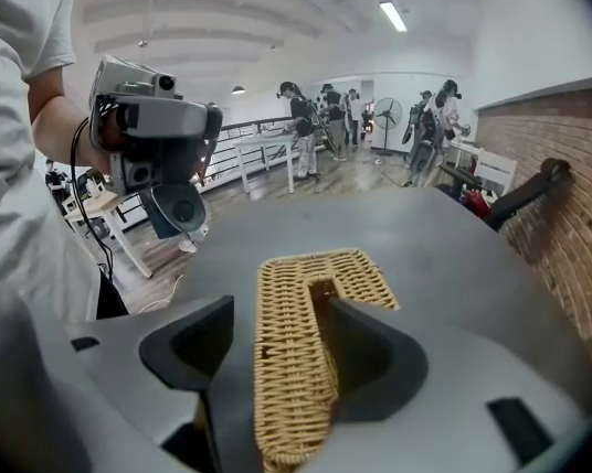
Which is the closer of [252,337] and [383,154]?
[252,337]

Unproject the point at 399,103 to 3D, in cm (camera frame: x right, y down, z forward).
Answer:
(267.8, -321.8, 307.1)

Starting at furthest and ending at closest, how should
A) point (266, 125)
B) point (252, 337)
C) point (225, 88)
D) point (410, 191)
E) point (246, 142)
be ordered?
point (225, 88) > point (266, 125) > point (246, 142) > point (410, 191) > point (252, 337)

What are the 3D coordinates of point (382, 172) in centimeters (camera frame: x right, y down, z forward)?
(163.7, -115.4, 281.7)

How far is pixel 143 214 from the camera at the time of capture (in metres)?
1.97

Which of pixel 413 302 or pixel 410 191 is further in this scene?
pixel 410 191

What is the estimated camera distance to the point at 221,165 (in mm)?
2988

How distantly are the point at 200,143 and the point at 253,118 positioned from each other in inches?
218.07

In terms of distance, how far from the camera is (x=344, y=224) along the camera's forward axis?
16.11 inches

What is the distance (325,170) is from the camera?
9.930ft

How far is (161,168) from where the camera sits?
146 mm

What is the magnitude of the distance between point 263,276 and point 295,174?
283.0 cm

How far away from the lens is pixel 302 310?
140 mm

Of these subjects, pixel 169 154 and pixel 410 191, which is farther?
pixel 410 191

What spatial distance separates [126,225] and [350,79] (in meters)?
6.24

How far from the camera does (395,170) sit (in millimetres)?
2903

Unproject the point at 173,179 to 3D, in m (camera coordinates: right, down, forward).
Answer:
(-0.138, -0.063, 0.153)

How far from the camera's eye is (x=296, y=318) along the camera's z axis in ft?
0.44

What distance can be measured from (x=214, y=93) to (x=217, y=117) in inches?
240.49

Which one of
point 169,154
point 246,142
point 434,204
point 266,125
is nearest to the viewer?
point 169,154

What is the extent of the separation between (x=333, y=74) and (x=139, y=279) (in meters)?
6.12

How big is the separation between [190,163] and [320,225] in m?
0.33

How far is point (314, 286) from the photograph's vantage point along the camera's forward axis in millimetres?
166
